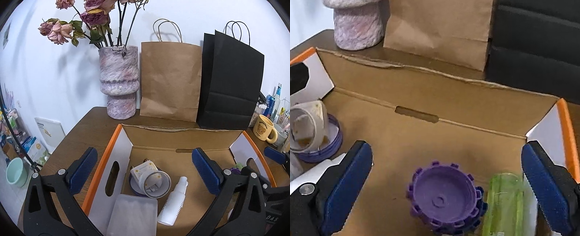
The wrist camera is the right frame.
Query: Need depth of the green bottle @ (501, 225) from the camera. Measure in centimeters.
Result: 15.5
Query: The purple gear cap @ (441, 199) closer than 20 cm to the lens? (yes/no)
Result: Yes
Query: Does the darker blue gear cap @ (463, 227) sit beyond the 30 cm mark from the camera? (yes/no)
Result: No
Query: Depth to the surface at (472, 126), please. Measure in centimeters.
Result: 27.1
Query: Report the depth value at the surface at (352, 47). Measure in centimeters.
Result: 40.8
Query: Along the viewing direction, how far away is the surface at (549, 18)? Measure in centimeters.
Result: 25.3
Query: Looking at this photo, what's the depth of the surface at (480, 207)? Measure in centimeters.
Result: 16.6
